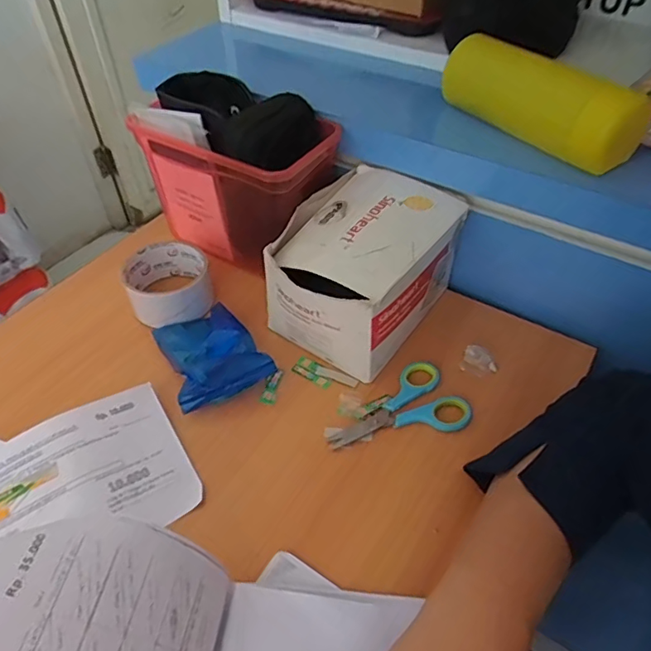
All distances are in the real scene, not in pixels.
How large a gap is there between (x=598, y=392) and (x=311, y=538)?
23.2cm

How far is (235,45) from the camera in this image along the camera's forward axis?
2.349 feet

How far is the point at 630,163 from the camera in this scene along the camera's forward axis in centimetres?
44.1

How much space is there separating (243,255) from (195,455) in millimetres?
224

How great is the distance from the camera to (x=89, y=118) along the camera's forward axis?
64.72 inches

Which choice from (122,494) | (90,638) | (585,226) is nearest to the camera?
(90,638)

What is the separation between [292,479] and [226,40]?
0.607 metres

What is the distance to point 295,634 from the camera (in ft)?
1.052

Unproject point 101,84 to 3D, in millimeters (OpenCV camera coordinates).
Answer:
(-690, -741, 1620)

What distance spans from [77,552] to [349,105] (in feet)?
1.936

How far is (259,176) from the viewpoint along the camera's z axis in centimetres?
45.0

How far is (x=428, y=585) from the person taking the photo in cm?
35.9

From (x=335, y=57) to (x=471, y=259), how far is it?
0.309 meters

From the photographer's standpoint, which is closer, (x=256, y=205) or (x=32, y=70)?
(x=256, y=205)

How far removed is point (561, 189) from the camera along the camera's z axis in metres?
0.428

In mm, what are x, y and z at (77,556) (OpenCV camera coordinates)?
(-123, 115, 261)

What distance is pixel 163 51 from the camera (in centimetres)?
76.5

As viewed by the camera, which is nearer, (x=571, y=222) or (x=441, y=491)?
(x=441, y=491)

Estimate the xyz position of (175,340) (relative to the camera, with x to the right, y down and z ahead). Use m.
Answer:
(-0.135, 0.014, 0.472)

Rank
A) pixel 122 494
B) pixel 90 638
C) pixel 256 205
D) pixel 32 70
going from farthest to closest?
1. pixel 32 70
2. pixel 256 205
3. pixel 122 494
4. pixel 90 638

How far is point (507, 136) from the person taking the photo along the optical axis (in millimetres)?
481

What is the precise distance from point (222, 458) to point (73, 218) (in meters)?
1.589

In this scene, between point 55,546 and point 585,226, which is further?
point 585,226
